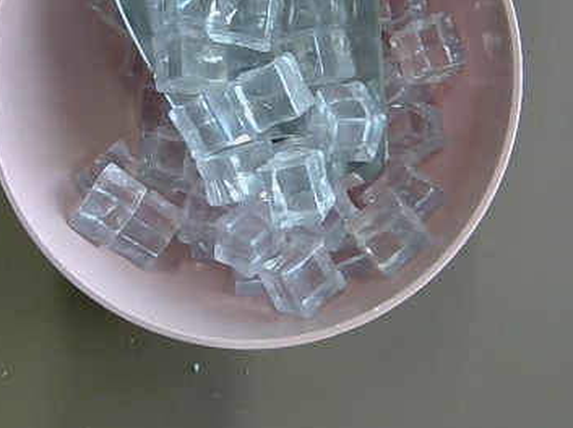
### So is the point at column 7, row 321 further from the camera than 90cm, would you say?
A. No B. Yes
A

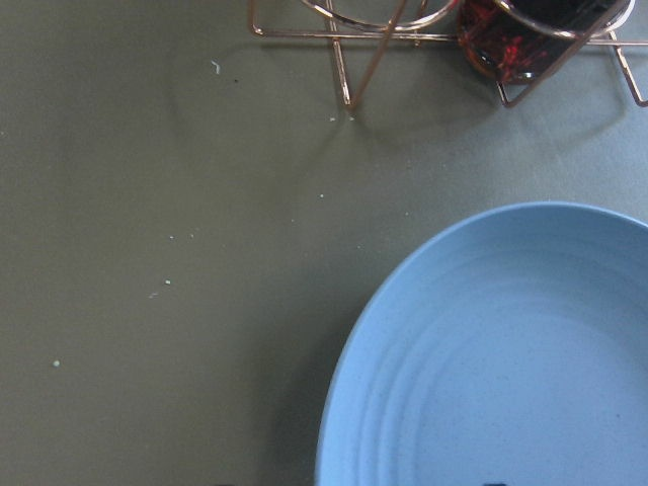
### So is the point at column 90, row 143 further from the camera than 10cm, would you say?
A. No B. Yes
B

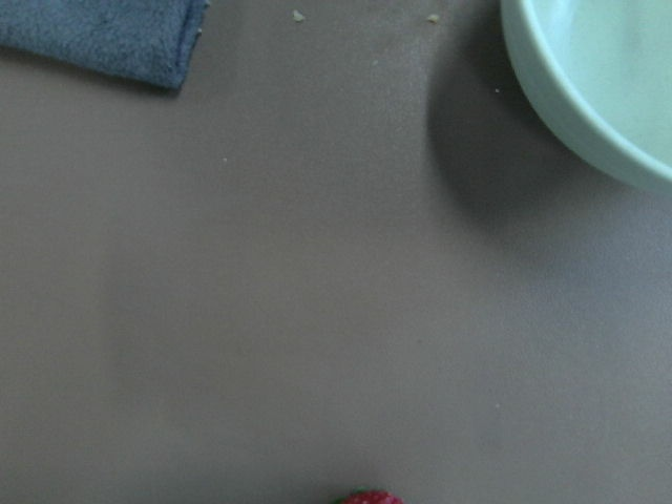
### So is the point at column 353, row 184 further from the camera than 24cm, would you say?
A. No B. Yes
A

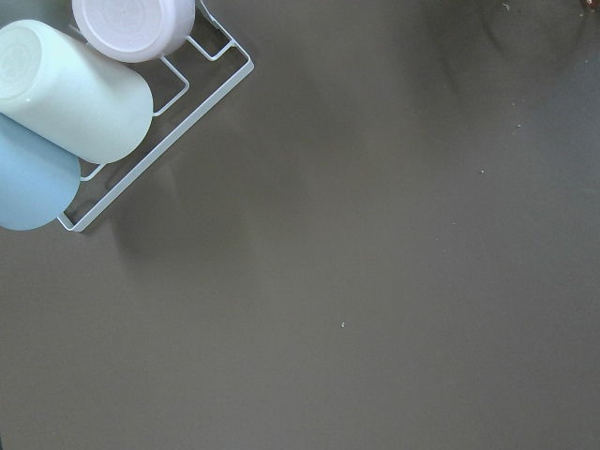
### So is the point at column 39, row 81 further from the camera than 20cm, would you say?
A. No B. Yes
B

